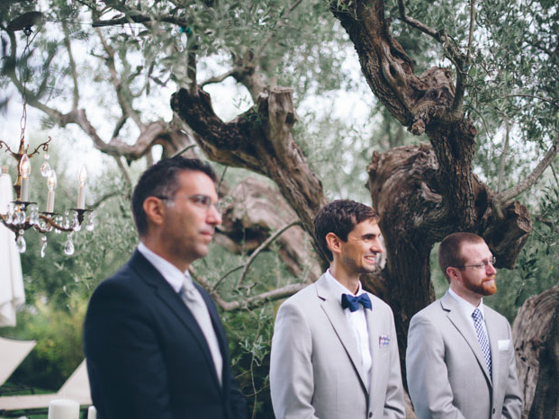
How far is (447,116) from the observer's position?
12.2 ft

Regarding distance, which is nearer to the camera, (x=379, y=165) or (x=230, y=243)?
(x=379, y=165)

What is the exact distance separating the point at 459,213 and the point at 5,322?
272 inches

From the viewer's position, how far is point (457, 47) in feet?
12.1

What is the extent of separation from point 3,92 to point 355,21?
2.39m

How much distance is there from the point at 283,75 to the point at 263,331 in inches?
123

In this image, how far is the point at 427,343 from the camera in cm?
327

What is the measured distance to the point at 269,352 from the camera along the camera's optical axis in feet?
18.8

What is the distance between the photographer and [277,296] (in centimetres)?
613

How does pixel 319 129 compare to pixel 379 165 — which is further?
pixel 319 129

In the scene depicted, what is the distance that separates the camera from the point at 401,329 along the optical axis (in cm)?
548

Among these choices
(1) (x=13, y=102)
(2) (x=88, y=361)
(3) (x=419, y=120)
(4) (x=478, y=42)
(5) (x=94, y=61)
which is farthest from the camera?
(5) (x=94, y=61)

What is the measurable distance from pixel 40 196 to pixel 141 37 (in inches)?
428

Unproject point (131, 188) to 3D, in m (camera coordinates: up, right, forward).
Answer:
(0.26, -1.85, 6.86)

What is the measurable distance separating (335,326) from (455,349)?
861mm

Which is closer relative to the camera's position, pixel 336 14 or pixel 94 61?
pixel 336 14

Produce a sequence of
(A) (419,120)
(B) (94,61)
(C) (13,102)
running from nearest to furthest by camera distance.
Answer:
(C) (13,102), (A) (419,120), (B) (94,61)

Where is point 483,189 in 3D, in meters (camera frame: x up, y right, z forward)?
(0.16, 1.57, 4.29)

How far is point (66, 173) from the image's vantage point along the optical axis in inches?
524

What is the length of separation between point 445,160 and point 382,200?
1.15 metres

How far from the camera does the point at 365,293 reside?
10.0 ft

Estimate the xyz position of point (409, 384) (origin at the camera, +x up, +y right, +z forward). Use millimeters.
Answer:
(-1046, 774, 3318)

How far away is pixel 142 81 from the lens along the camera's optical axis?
21.2 ft
